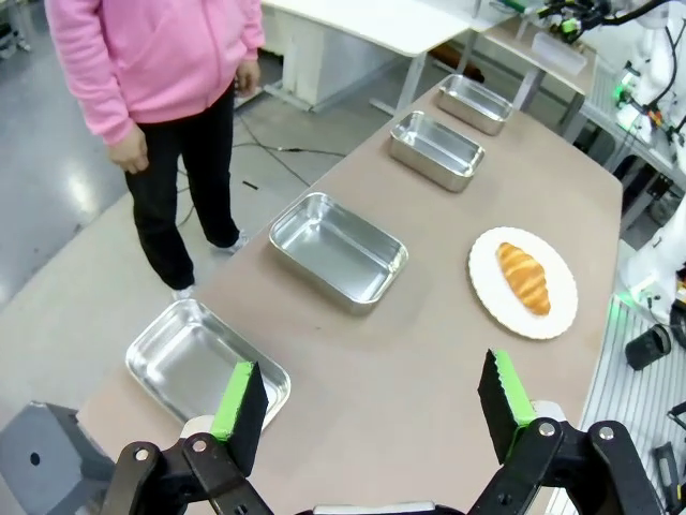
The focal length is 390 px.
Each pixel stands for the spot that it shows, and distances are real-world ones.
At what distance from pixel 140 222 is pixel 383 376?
93.0cm

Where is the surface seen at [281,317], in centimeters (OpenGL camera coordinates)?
(-8.5, -7.4, -53.1)

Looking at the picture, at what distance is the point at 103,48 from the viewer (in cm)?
53.5

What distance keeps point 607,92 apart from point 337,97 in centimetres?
157.8

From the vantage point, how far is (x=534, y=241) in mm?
677

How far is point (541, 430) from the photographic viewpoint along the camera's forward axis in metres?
0.09

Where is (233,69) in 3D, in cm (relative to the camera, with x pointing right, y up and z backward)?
(-25.2, 44.5, -79.4)

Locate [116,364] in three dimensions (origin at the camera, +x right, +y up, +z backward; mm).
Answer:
(-866, -386, -1281)

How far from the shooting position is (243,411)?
0.378 feet

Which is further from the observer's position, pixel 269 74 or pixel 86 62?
pixel 269 74

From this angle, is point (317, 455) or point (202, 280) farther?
point (202, 280)

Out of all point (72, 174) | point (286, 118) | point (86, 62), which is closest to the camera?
point (86, 62)

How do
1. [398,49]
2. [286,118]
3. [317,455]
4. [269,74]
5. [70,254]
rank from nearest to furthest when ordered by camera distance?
[317,455] → [398,49] → [70,254] → [286,118] → [269,74]

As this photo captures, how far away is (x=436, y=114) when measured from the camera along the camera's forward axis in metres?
0.87

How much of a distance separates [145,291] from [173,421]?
1201 millimetres

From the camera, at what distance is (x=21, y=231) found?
145.8 cm

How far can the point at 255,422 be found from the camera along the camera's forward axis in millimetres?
125

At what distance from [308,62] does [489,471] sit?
6.904ft

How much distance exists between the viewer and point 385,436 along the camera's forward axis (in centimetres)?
46.1

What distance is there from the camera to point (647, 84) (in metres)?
1.11

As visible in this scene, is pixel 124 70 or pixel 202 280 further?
pixel 202 280

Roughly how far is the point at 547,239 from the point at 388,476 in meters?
0.55

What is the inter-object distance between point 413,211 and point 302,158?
4.666 ft
